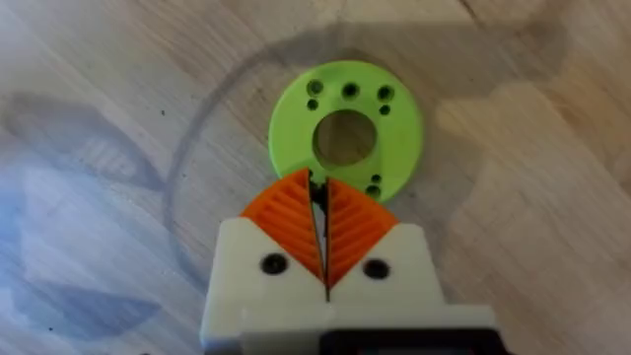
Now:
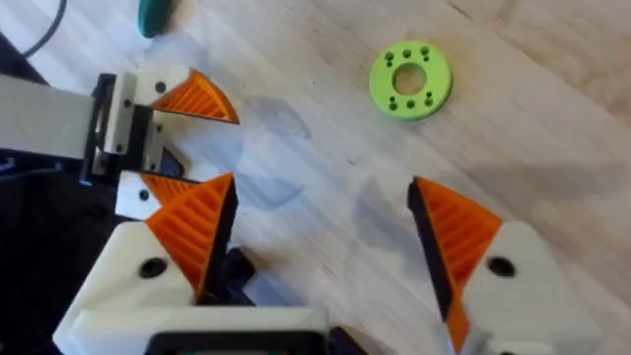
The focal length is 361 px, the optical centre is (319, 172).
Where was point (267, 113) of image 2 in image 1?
[68, 160]
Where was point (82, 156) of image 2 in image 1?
out of view
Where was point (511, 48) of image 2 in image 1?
[534, 96]
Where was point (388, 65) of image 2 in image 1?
[311, 106]
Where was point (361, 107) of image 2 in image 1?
[258, 170]
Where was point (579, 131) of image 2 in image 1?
[603, 243]
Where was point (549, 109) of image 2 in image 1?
[570, 207]
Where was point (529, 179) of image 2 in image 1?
[518, 304]
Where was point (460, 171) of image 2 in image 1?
hidden
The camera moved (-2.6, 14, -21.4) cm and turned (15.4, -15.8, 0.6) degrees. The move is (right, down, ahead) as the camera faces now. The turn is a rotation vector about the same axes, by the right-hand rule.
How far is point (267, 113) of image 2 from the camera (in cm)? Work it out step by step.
Same point in image 1: (68, 160)
Lens distortion: small
Without the rotation = (68, 160) rotated by (-15.4, 15.8, -0.6) degrees = (191, 256)
Shift in y = 256 − 113 = 143 px
Pixels from centre = 256 − 172 = 84 px
Depth = (focal length × move down − pixels from centre × move ahead) ÷ shift = (361 × 14 − 84 × (-21.4)) ÷ 143 = (5054 − (-1797.6)) ÷ 143 = 6851.6 ÷ 143 = 47.9 cm
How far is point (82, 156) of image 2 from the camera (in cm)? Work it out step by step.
Same point in image 1: out of view, so can't triangulate
Depth by eye ≈ 30.8 cm
